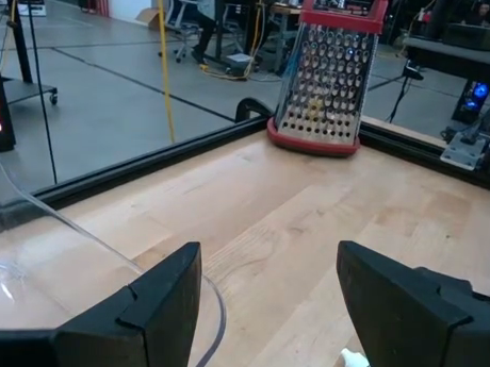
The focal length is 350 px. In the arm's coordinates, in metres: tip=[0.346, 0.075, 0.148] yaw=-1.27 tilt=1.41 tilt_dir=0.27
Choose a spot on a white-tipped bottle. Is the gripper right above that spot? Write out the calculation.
White-tipped bottle: at (357, 365)
Where the gripper would land: below the image
Gap right in the image ≈ 0.096 m
Gap up in the image ≈ 0.062 m
Image right, in the arm's axes = (cos(yaw), sin(yaw)) = (cos(-1.27), sin(-1.27)) = (0.296, -0.955)
Image up, in the arm's axes = (-sin(yaw), cos(yaw)) = (0.955, 0.296)
Move = gap right · image right + gap up · image up = 0.096 · (0.296, -0.955) + 0.062 · (0.955, 0.296) = (0.088, -0.073) m
Target = tip + move = (0.346, 0.075) + (0.088, -0.073) = (0.434, 0.002) m
Length of the move = √(0.088² + (-0.073)²) = 0.114 m
Lined up (within 0.02 m)? 0.114 ≥ 0.02, so no
